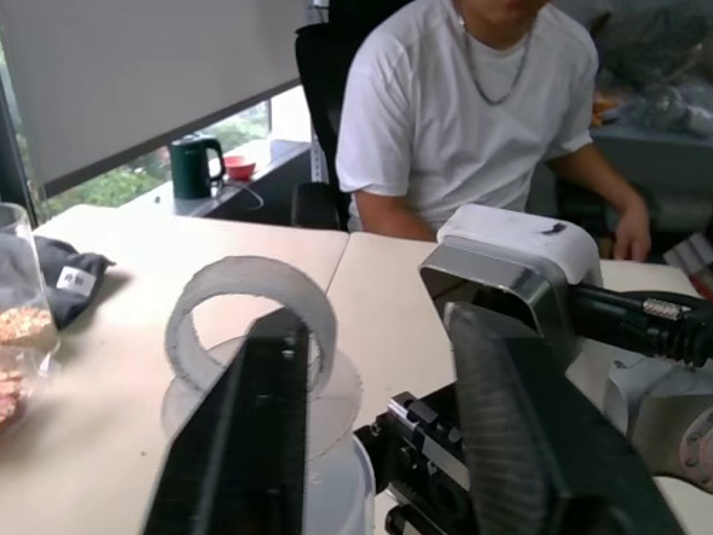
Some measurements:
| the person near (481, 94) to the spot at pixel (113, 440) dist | 78.6 centimeters. |
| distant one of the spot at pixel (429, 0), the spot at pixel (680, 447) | The spot at pixel (429, 0). |
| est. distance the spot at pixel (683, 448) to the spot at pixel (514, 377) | 19.6 centimeters. |
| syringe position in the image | No syringe visible. |
